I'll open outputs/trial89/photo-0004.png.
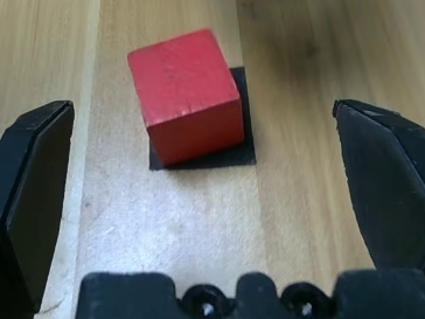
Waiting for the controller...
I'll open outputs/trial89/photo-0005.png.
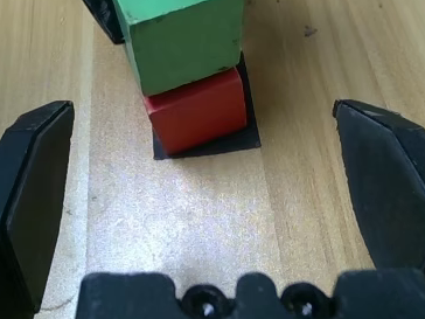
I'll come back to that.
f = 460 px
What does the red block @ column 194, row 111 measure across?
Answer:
Around 4.0 cm.
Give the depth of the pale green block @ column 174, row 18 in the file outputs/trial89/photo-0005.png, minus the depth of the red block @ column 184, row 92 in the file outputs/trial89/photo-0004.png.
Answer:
-3.5 cm.
